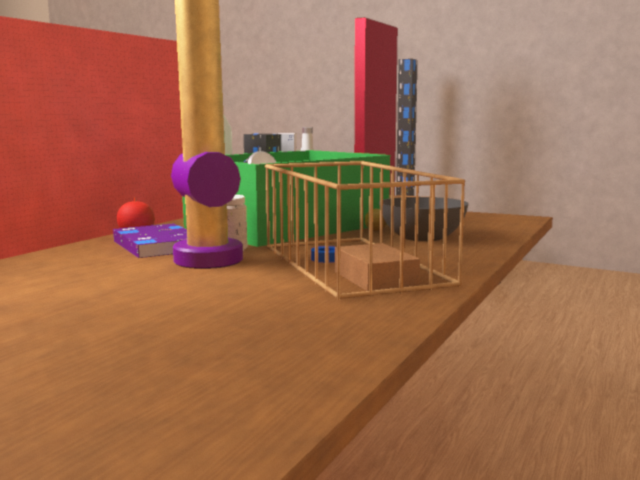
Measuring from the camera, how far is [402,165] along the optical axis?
3.683 meters

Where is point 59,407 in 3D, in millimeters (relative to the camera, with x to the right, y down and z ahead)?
(-248, 159, 619)

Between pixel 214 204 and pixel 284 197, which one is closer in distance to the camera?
pixel 214 204

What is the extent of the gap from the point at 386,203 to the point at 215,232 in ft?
1.493

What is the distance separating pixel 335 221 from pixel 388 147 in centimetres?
160.3

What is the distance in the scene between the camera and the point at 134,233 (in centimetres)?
136.0

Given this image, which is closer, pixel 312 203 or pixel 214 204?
pixel 214 204

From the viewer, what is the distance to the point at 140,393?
64.9 cm

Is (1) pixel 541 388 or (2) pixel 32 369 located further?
(1) pixel 541 388

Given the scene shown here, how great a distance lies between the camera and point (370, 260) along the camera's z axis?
97.3 cm

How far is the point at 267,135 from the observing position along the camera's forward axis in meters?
1.774

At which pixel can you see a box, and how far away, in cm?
[380,266], 100.8 cm

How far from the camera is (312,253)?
121.7cm

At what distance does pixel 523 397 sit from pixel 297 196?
1.335 meters

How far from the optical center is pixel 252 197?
133.9 cm

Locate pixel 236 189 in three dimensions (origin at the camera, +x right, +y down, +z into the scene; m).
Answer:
(-0.149, -0.090, 1.166)

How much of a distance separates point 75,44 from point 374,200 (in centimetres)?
85.8

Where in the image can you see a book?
[150,239]

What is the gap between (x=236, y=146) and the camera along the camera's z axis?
199.78 inches
